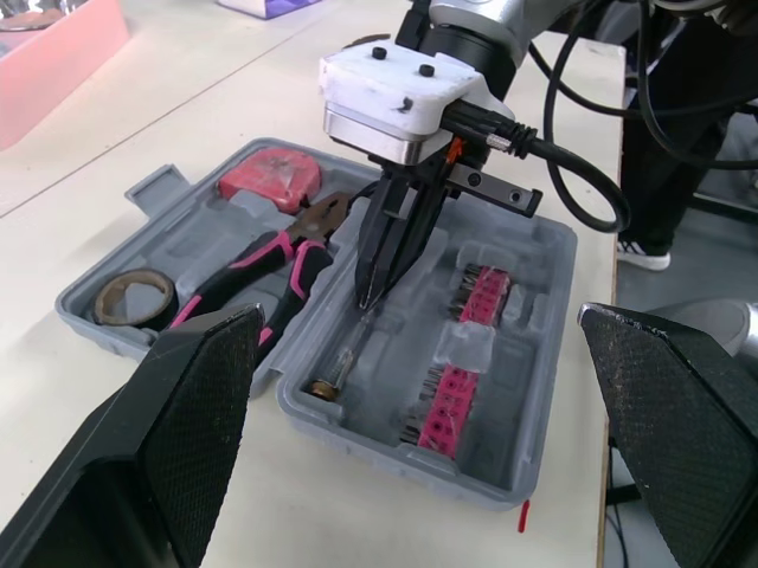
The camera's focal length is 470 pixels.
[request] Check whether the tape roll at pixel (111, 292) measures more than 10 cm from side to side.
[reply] no
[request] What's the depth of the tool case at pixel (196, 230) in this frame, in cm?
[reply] Its depth is about 29.7 cm.
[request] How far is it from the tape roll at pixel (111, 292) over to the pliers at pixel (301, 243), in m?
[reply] Roughly 0.110 m.
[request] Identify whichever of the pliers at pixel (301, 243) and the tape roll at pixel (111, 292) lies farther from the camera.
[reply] The pliers lies farther out.
